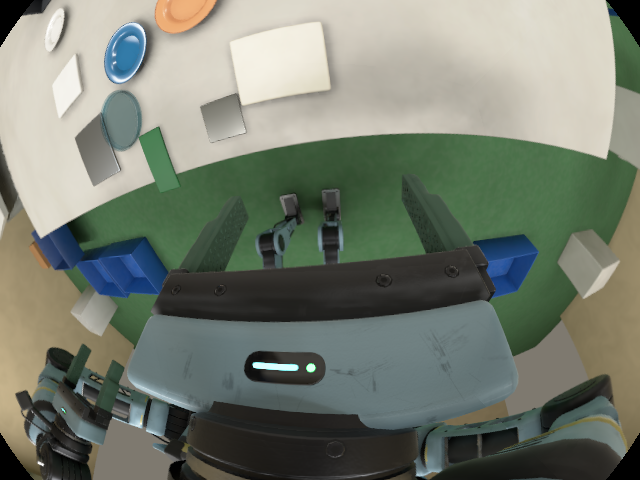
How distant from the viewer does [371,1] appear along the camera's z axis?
148 millimetres

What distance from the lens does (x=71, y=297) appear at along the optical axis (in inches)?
80.07

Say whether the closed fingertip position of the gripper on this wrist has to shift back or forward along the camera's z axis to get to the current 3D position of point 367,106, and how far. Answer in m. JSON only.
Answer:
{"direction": "forward", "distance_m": 0.085}

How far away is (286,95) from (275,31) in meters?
0.08

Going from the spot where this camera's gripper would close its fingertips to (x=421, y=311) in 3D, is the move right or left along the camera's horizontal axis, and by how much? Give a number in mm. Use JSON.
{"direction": "right", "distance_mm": 25}

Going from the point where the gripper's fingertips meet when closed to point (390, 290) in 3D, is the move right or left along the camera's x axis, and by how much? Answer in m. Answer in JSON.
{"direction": "right", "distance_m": 0.019}

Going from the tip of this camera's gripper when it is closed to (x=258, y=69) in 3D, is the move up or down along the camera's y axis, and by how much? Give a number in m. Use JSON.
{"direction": "up", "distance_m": 0.166}

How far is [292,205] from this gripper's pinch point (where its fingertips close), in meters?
1.06

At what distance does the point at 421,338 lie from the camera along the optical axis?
4.4 centimetres

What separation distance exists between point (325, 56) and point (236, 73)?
0.345 feet

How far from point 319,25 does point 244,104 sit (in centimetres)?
13.0

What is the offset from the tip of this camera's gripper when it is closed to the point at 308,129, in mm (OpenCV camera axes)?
(-14, -107, 106)

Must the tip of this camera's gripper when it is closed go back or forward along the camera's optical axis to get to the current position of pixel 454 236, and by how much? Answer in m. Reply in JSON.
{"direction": "back", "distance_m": 0.066}

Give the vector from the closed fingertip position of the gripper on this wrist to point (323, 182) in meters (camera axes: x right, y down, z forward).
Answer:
(0.018, -0.268, 0.991)

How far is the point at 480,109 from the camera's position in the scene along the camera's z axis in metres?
0.21

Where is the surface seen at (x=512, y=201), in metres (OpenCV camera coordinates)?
(1.301, -0.260, 1.115)

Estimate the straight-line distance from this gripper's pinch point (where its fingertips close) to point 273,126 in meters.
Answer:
0.16

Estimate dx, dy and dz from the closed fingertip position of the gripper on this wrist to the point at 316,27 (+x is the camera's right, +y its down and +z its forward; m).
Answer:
(-0.004, -0.203, 0.019)

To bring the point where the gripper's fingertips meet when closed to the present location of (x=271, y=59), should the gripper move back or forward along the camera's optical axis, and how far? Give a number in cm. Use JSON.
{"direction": "forward", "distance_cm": 4.4}

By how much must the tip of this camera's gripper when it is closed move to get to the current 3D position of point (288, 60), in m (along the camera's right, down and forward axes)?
(-0.035, -0.171, 0.045)
